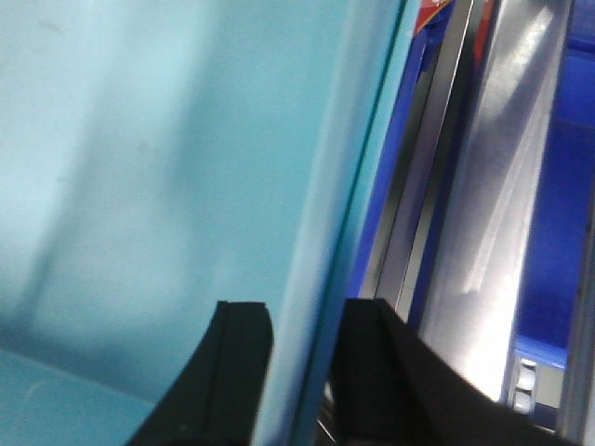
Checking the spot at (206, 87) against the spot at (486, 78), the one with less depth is the spot at (206, 87).
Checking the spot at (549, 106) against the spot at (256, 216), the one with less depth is the spot at (256, 216).
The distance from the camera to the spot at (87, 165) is 19.7 centimeters.
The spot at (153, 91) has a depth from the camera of 19.7 centimeters.
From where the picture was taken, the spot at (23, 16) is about 19.9 centimeters away.
